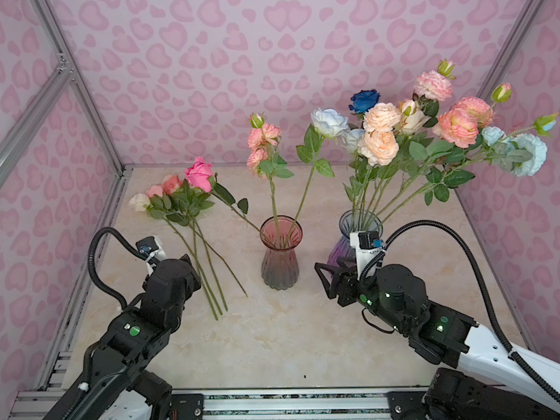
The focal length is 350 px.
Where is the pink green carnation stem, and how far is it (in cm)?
(463, 125), 60.5 cm
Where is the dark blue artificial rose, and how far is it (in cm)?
(361, 101), 76.1 cm
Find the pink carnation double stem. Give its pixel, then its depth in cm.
(430, 87), 67.6 cm
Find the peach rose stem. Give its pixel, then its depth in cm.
(379, 147), 66.6 cm
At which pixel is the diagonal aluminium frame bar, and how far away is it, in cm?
(57, 81), 88.6 cm
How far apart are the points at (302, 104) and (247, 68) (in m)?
0.207
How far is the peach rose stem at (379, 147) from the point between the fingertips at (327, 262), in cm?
26.7
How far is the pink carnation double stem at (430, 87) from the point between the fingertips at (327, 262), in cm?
41.1
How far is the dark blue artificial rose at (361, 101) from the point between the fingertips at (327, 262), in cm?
36.0
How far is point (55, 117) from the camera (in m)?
0.931
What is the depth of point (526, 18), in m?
0.854
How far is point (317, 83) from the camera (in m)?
1.033
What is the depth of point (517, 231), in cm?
95.2
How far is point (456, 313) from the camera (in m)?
0.561
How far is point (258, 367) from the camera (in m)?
0.812
